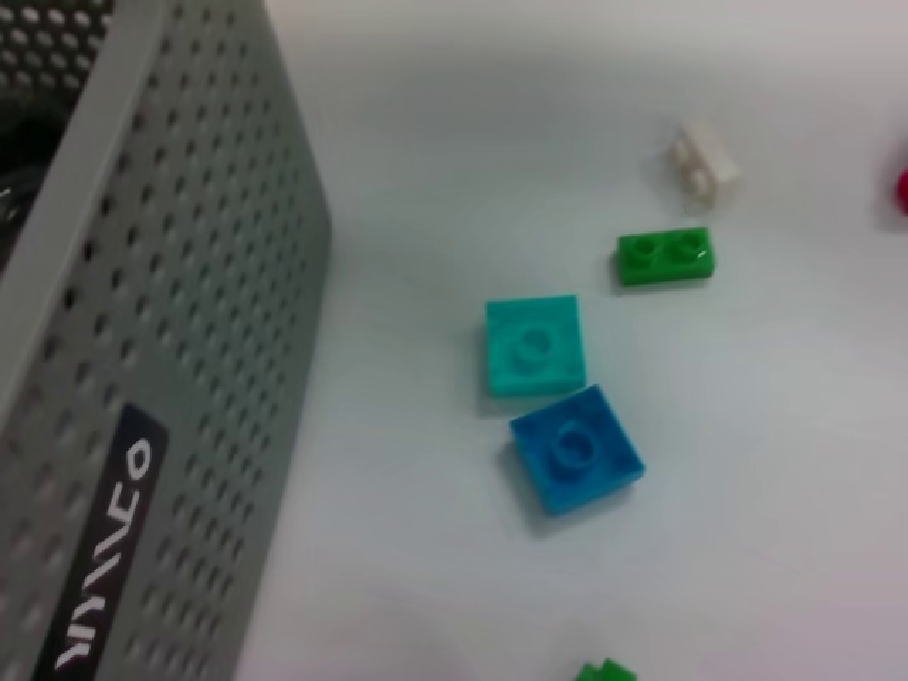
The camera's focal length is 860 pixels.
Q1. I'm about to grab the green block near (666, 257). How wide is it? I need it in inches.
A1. 0.7 in

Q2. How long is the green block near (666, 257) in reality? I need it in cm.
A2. 3.3 cm

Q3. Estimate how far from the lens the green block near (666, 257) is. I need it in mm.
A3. 300 mm

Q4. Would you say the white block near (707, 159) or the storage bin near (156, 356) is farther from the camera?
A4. the white block

